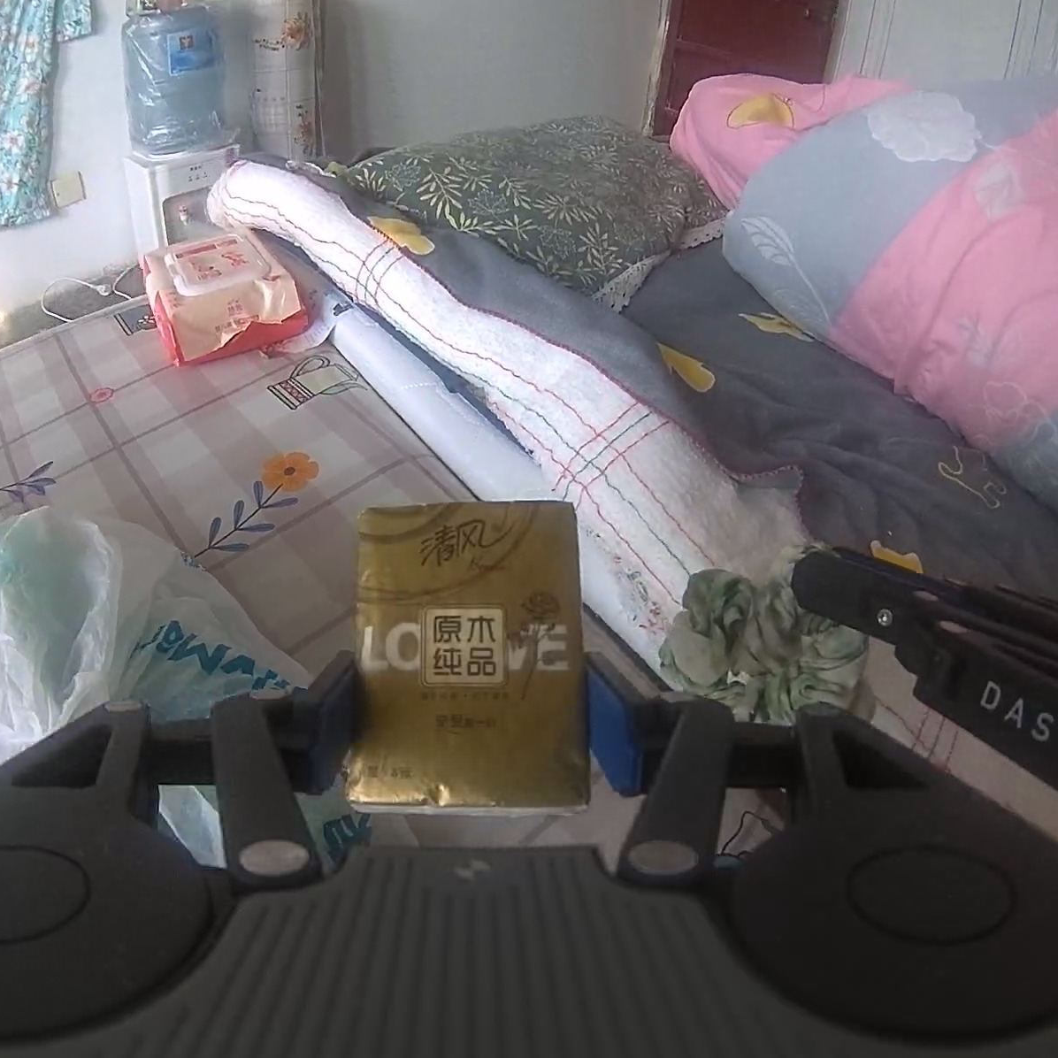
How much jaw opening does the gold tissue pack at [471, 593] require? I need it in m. about 0.049 metres
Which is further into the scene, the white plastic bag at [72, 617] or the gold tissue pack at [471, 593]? the white plastic bag
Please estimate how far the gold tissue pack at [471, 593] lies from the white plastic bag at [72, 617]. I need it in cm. about 15.8 centimetres
